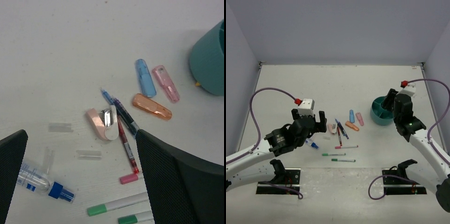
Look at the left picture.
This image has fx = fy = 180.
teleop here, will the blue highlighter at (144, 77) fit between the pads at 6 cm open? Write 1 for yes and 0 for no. 1
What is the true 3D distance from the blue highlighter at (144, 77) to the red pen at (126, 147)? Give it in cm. approximately 14.8 cm
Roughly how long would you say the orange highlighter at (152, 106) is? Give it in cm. approximately 8.8 cm
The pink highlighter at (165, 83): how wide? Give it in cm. approximately 2.6 cm
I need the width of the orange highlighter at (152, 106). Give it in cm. approximately 2.5 cm
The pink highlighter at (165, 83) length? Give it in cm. approximately 8.5 cm
